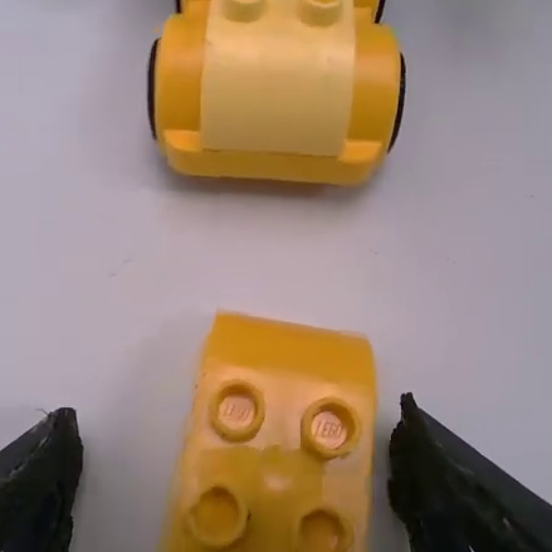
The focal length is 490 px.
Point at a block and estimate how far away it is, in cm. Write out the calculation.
Location: (281, 488)
Endpoints: (187, 433), (373, 454)
Span in the image = sqrt((373 - 187)^2 + (454 - 433)^2) = 187 px
Real span ≈ 3.1 cm
Distance = focal length * real span / span in the image = 490 * 3.1 / 187 = 8.1 cm
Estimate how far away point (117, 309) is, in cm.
11.6
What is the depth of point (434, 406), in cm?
10.5
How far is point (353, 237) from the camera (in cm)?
12.5
